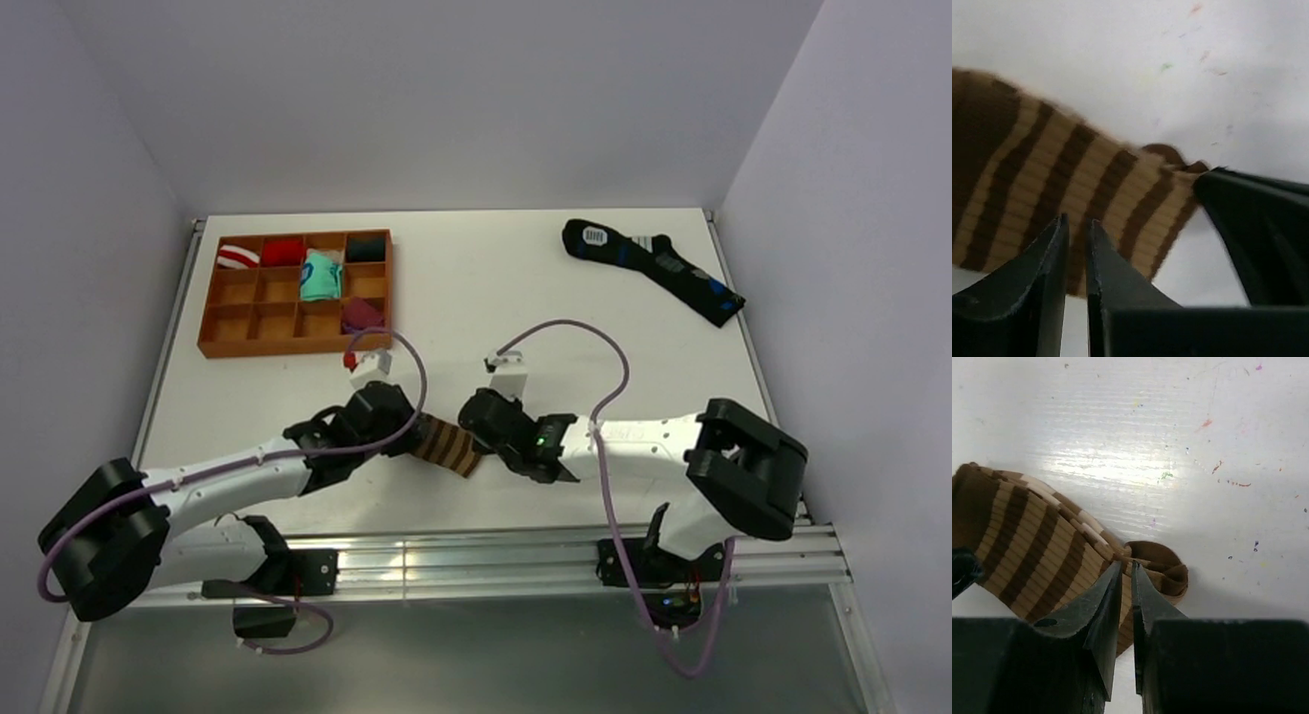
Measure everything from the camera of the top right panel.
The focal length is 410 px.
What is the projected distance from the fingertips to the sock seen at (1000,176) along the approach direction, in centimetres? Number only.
2.5
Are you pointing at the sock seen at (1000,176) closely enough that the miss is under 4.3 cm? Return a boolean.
true
